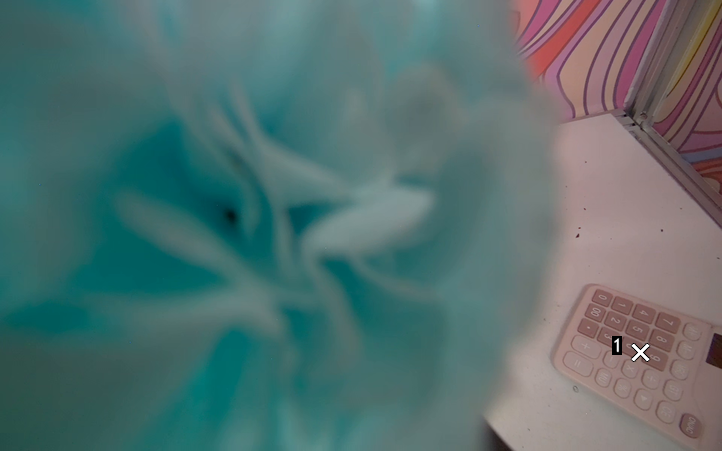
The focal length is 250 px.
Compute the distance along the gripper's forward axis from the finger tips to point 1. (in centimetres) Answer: 11.9 cm.
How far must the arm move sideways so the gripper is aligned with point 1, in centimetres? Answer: Right: 30.2 cm.
